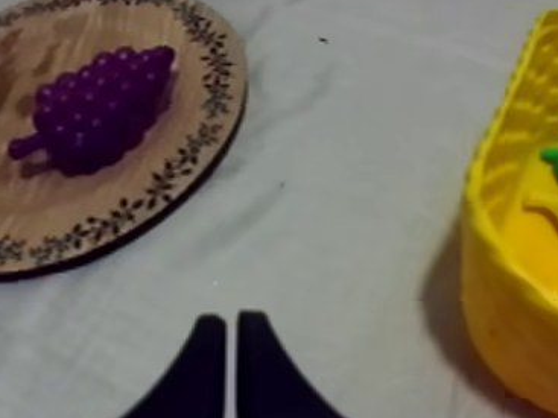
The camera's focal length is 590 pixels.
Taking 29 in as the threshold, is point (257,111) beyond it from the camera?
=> no
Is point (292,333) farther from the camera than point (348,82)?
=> no
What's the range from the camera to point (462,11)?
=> 18.8 in
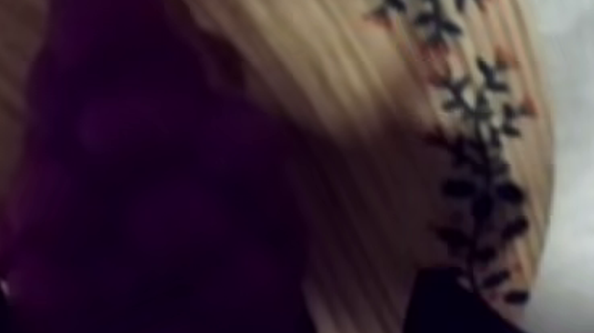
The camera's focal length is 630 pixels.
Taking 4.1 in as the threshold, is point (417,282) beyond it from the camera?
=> yes
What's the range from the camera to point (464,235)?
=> 5.5 in
